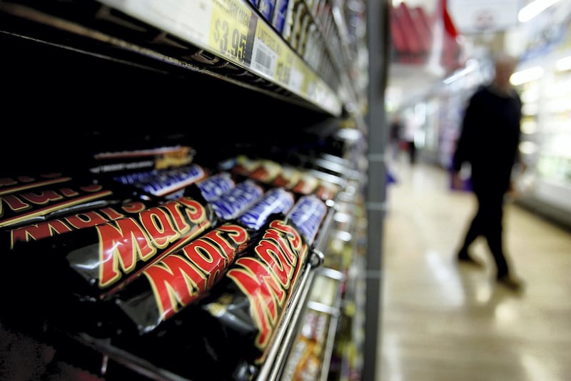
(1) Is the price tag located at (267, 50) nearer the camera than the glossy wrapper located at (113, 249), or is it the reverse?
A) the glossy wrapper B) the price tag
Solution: A
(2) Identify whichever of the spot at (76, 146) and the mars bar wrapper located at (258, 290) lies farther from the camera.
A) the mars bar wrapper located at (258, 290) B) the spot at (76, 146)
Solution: B
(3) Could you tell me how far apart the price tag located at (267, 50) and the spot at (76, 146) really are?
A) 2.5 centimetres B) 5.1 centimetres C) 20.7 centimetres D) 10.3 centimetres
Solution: C
